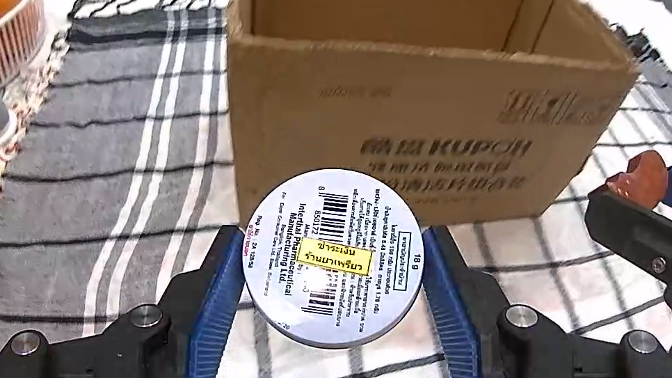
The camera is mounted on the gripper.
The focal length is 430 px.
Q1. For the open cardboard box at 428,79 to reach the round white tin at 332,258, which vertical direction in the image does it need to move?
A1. down

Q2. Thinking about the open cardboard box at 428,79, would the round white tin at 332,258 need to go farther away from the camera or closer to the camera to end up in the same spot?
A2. farther

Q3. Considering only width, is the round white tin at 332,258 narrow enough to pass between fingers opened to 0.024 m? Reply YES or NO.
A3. NO

